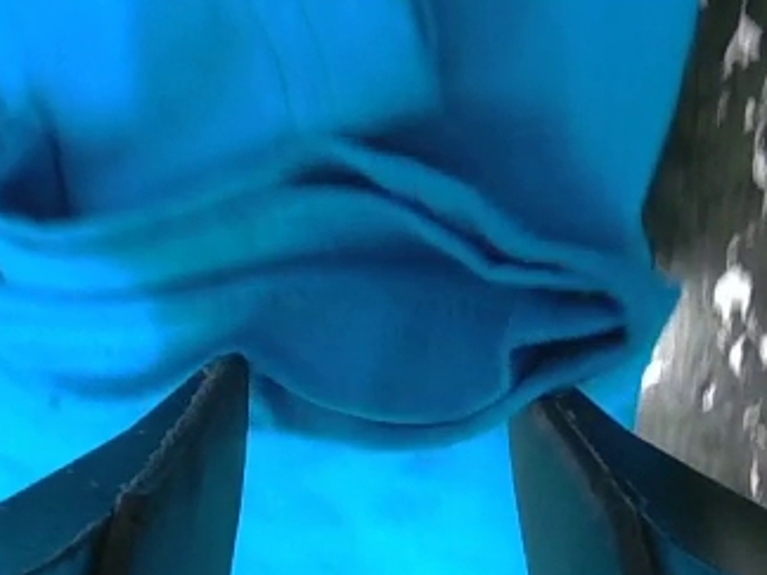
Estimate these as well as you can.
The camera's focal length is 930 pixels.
How far should the end effector advance along its axis to be level with the blue cloth at (x=95, y=36) (cm)? Use a full sentence. The axial distance from the jaws to the blue cloth at (x=95, y=36) is 3.1 cm.
How much lateral travel brings the tool tip in line with the blue cloth at (x=95, y=36) (cm)? Use a full sentence. With respect to the gripper tips, the lateral displacement of the blue cloth at (x=95, y=36) is 4.0 cm to the left.
